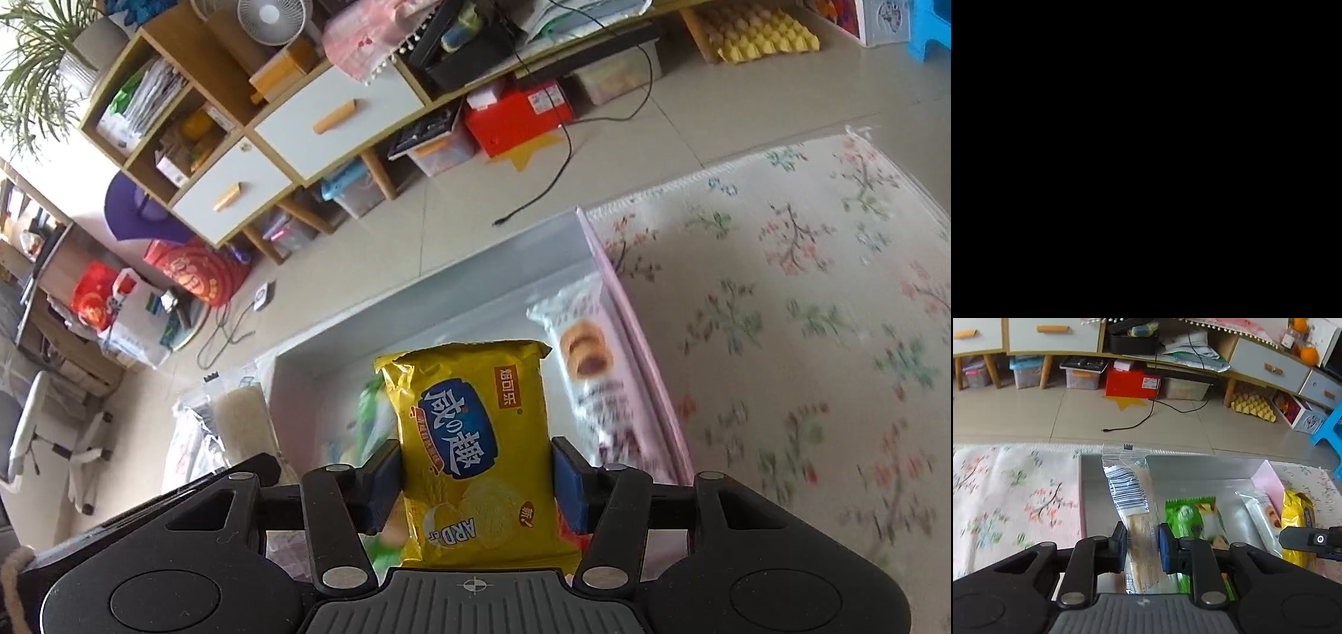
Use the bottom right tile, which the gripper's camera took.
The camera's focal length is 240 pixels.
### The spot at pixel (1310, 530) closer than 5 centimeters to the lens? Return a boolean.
false

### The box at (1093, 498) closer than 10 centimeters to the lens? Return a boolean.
false

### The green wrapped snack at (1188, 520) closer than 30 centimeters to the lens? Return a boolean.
true

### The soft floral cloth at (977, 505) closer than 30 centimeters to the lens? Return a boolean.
true

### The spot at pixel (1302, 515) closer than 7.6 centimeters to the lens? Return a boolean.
false

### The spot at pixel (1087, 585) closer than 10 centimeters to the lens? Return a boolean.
true

